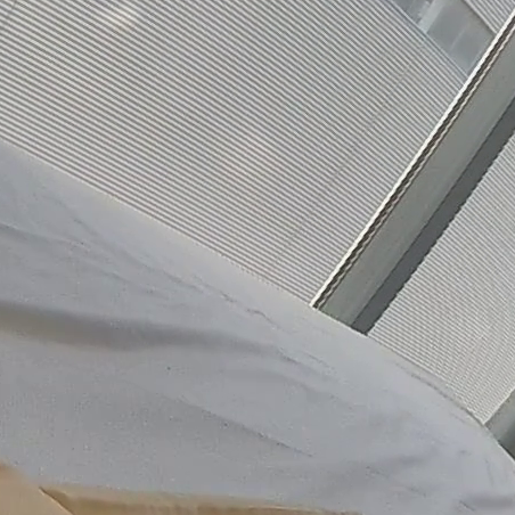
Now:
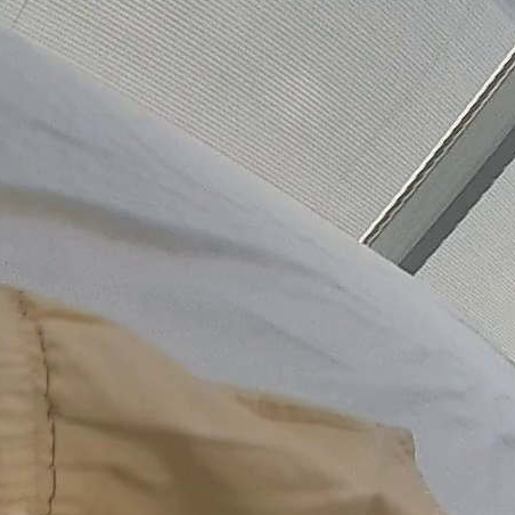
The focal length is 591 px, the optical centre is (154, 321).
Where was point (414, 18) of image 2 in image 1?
[357, 77]
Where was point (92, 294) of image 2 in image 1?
[21, 405]
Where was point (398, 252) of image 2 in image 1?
[351, 310]
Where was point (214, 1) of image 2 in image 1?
[158, 70]
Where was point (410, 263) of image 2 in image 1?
[364, 321]
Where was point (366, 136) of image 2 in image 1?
[315, 195]
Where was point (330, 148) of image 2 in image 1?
[281, 209]
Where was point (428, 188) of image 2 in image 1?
[380, 243]
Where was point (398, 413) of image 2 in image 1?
[348, 490]
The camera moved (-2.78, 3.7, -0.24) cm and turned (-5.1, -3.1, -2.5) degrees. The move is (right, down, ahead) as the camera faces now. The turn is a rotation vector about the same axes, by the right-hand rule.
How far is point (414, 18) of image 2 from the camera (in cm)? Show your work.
Match in image 1: (357, 77)
Lens distortion: too large to triangulate
Depth by eye ≈ 119.2 cm
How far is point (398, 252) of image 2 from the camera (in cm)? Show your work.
Match in image 1: (351, 310)
Lens distortion: too large to triangulate
Depth by eye ≈ 142.0 cm
